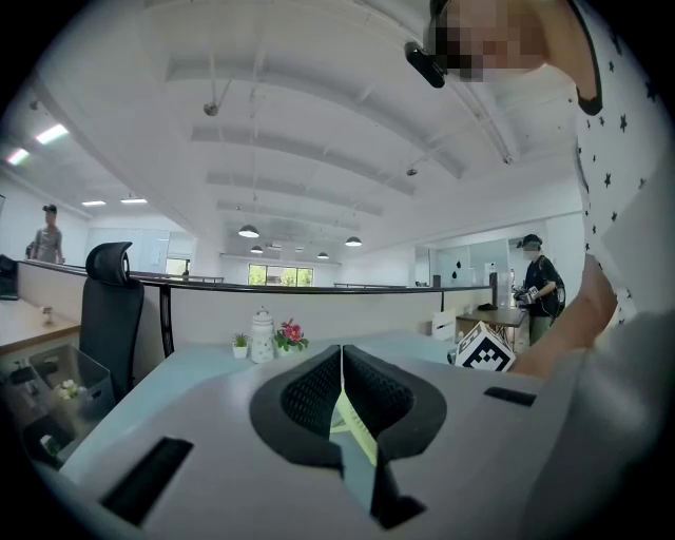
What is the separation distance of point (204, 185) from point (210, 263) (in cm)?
266.8

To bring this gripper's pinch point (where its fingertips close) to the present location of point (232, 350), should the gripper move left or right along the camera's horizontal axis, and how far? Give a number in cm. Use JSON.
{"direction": "left", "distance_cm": 42.4}

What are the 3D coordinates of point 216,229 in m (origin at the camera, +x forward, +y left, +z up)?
(4.573, 4.153, 1.315)

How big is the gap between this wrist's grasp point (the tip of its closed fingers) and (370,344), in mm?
706

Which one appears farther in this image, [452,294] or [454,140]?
[454,140]

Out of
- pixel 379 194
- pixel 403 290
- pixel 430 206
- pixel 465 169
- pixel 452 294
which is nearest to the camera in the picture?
pixel 403 290

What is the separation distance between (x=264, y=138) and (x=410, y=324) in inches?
148.26

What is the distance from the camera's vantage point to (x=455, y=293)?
4.339 ft

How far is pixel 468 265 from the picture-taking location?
4.078 meters

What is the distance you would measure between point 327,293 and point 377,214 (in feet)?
16.428

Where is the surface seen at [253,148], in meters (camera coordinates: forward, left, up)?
(2.475, 1.672, 2.368)

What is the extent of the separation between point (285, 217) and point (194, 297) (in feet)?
16.134

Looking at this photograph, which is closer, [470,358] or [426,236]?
[470,358]

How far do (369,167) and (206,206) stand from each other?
4610 mm

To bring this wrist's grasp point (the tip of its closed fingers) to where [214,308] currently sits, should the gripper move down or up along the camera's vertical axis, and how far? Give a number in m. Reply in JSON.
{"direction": "down", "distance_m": 0.119}

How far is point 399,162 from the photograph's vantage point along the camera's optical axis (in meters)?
3.062

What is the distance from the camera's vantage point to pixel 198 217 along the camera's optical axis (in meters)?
3.498

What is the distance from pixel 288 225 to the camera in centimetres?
567.6

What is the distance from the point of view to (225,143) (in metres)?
2.215

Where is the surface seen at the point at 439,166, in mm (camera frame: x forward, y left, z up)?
(2829, -2247, 2272)

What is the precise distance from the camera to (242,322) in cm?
60.3

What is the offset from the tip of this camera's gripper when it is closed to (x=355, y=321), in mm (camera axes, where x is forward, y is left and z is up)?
(727, -88, -238)

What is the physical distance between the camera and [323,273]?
6.520 m

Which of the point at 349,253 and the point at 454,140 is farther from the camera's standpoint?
the point at 349,253

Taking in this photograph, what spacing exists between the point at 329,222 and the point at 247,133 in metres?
3.813

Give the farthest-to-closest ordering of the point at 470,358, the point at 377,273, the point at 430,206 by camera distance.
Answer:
1. the point at 377,273
2. the point at 430,206
3. the point at 470,358

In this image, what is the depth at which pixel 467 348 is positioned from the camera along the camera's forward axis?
17.6 centimetres
